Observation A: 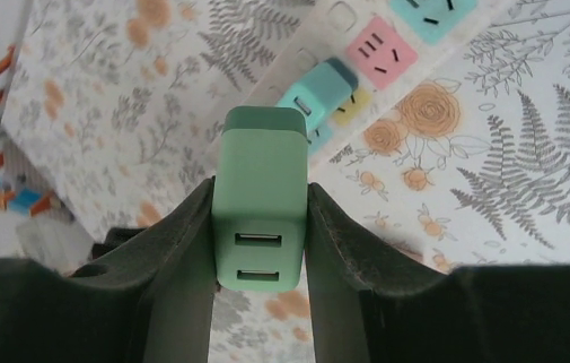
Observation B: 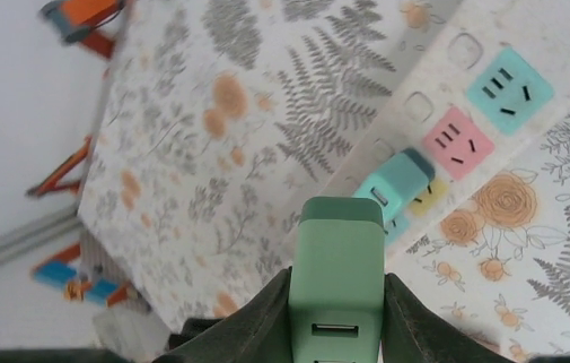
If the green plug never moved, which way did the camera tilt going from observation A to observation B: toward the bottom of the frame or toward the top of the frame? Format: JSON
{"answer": "toward the top of the frame"}
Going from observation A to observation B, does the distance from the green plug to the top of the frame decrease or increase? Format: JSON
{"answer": "increase"}
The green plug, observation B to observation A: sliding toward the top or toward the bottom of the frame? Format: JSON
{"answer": "toward the top"}
